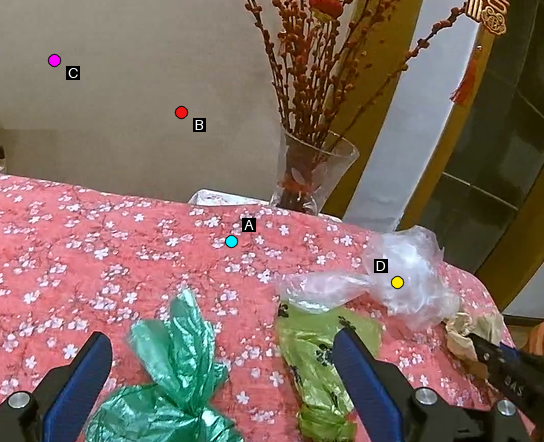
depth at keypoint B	75 cm
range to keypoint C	60 cm
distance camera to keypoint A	27 cm
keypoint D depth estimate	24 cm
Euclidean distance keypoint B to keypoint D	69 cm
